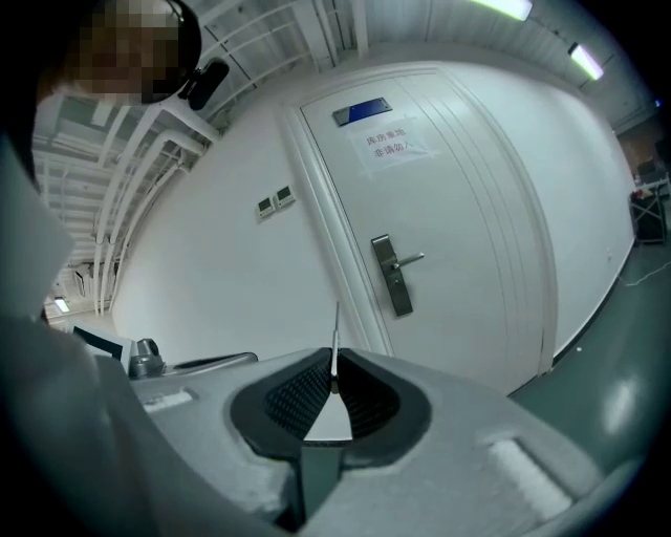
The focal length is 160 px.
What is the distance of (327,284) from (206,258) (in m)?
0.747

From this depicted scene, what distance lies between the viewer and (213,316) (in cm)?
78.6

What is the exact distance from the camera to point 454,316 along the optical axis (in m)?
0.557

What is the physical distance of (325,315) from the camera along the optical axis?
65.7 cm

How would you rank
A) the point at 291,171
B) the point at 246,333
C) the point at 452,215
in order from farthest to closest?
the point at 246,333 → the point at 291,171 → the point at 452,215

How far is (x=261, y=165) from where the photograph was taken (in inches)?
26.88

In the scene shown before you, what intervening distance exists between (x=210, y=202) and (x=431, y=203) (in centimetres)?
115.5

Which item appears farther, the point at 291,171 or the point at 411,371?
the point at 291,171

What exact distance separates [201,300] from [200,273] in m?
0.171

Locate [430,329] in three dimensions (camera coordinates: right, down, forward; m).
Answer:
(0.391, 0.257, 0.580)

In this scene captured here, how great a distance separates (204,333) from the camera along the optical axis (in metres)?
0.814

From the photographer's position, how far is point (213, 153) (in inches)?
29.69

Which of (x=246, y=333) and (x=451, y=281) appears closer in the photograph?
(x=451, y=281)

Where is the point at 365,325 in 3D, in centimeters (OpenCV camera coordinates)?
(11.8, 23.4, 61.9)

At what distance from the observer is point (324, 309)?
657 mm

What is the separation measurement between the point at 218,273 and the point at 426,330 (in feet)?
3.486

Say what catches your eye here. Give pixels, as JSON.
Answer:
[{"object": "key", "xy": [336, 330]}]

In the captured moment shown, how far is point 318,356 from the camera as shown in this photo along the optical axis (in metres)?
0.091
